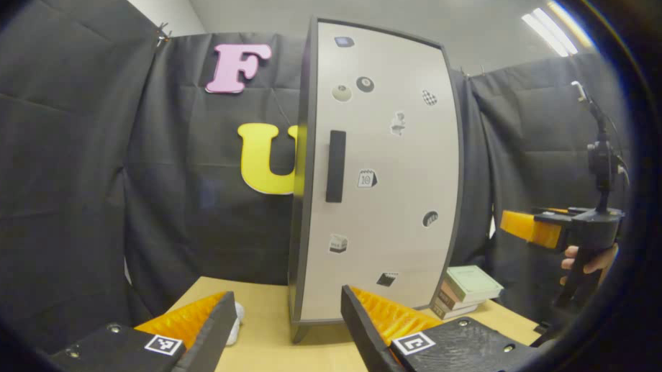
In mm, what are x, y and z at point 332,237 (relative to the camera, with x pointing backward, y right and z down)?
(-499, 5, 130)

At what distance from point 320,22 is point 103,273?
126.0 centimetres

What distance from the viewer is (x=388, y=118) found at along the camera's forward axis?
1.689 feet

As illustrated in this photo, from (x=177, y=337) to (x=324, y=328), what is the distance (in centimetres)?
73.7

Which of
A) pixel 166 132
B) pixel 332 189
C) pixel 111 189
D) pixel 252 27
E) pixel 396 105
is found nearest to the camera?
pixel 332 189

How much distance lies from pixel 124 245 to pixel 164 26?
57.94 inches

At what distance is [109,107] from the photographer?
0.543m

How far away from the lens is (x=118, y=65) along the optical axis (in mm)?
523

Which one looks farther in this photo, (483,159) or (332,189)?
(483,159)

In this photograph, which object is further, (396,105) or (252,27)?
(252,27)

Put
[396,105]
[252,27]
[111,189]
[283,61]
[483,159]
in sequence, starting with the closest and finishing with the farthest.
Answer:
[396,105]
[111,189]
[283,61]
[483,159]
[252,27]

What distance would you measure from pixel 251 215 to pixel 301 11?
92.14 inches

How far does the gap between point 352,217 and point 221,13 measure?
8.987 ft

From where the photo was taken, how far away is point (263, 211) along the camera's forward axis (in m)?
0.927

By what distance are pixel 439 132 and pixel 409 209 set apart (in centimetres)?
24.0

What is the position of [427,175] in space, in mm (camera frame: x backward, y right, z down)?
(-546, 246, -26)

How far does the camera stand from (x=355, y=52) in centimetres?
49.3

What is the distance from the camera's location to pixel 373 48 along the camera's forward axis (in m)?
0.505

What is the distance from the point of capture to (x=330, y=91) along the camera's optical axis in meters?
0.483

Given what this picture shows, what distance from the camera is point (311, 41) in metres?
0.472

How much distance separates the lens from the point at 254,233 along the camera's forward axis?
3.024 ft

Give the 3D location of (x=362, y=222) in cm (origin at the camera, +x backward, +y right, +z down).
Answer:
(-51.1, 7.2, 9.3)
